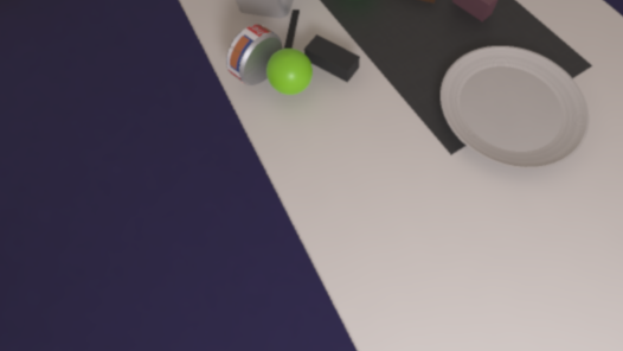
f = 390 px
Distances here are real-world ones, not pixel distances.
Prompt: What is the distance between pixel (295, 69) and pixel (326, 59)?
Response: around 6.5 cm

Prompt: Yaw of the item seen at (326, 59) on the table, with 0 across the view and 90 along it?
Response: around 35°

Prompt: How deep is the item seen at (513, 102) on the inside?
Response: around 1.2 cm

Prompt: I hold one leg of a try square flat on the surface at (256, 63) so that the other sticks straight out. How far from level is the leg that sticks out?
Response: around 0°

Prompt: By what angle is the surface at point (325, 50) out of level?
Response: around 1°

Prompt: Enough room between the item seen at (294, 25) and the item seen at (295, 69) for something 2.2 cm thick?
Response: yes

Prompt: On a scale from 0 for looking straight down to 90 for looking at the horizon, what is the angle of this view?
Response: around 23°

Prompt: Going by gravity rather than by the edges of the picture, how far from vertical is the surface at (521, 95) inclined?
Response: around 90°

